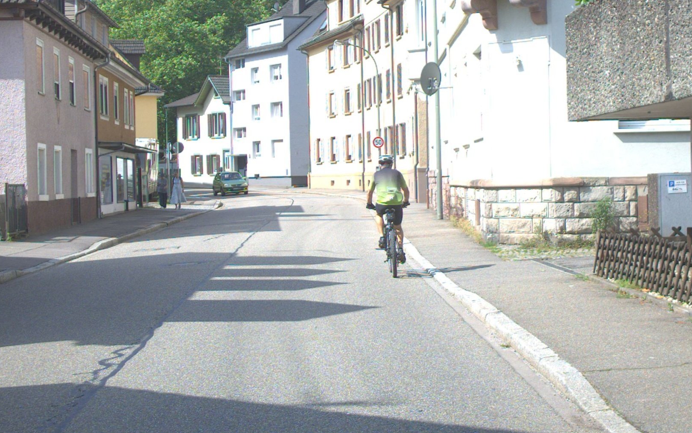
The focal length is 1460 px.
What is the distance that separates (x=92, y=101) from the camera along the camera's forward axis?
146 feet

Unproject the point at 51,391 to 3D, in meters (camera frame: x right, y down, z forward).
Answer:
(-2.11, 1.24, 10.44)

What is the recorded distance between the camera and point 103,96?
154ft

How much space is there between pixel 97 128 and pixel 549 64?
22.1 meters

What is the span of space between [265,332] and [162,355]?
6.77 ft

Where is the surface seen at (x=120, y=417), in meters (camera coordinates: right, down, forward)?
(-1.41, 1.24, 9.13)

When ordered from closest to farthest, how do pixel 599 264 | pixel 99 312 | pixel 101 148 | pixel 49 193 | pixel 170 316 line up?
pixel 170 316 < pixel 99 312 < pixel 599 264 < pixel 49 193 < pixel 101 148

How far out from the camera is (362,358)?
12.1m

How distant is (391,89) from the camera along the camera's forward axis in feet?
257

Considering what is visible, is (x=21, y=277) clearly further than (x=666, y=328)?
Yes

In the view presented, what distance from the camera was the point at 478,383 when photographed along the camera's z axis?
1065 cm

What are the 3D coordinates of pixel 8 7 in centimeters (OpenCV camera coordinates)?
(-813, -500, 3508)

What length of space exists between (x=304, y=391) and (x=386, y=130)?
6984 cm

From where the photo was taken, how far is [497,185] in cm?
2697

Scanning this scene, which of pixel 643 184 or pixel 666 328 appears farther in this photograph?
pixel 643 184

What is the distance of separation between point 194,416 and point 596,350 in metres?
3.82

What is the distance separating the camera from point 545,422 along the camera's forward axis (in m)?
8.99

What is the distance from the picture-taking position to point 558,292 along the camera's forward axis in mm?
16845

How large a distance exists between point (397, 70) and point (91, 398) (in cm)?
6647

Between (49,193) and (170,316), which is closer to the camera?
(170,316)

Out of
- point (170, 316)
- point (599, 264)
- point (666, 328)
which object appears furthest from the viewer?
point (599, 264)

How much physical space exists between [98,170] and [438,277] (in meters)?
25.6

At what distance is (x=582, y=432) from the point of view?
8.72 m
